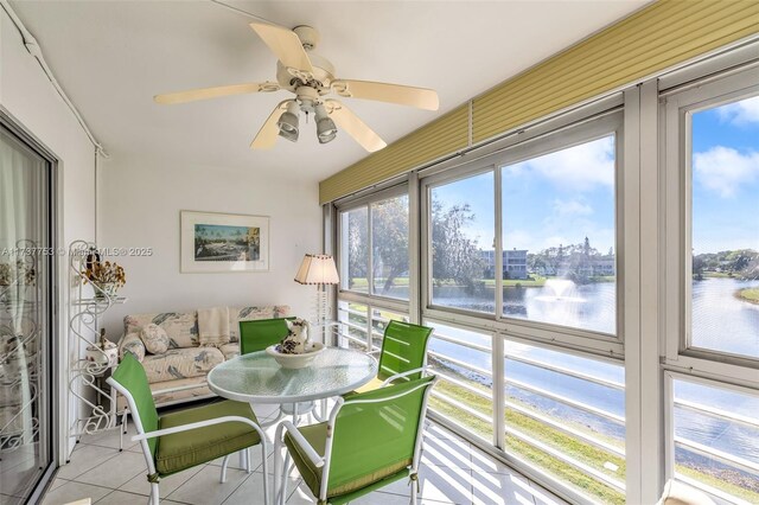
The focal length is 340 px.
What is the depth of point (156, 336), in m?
3.312
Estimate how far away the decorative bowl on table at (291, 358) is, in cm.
203.5
